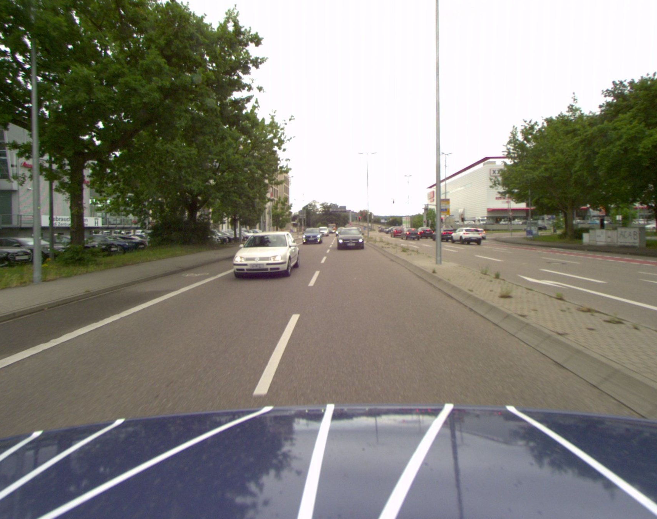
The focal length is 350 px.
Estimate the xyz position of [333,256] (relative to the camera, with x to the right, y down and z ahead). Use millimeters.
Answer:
(294, -236, 19334)

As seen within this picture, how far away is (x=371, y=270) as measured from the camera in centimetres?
1274

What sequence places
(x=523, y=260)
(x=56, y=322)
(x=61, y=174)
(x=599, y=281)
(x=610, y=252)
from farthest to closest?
1. (x=610, y=252)
2. (x=523, y=260)
3. (x=61, y=174)
4. (x=599, y=281)
5. (x=56, y=322)

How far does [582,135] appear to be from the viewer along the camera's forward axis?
28200 millimetres

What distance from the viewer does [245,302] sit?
8.17 metres

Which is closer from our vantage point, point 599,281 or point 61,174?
point 599,281

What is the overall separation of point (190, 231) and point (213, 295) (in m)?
17.0

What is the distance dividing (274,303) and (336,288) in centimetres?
201

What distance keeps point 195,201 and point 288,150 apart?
7900 mm

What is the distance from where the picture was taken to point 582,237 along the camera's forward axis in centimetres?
3847

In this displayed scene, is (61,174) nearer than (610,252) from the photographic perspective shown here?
Yes

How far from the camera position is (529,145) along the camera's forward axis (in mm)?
35012

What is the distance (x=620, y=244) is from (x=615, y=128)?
30.8 ft

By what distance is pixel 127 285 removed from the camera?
10.5 meters

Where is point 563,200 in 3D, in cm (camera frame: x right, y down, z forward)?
(2472, -623, 3620)

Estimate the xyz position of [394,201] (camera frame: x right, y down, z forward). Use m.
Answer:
(11.26, -10.04, 58.85)

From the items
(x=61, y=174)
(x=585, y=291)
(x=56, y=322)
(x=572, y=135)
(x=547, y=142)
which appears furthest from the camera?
(x=547, y=142)

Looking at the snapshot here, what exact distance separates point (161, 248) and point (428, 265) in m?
18.9

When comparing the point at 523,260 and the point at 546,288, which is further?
the point at 523,260

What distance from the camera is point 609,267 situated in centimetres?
1526

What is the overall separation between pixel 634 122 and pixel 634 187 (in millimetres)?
8129

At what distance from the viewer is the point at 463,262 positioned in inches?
615

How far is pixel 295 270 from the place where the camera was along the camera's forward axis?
44.7 feet
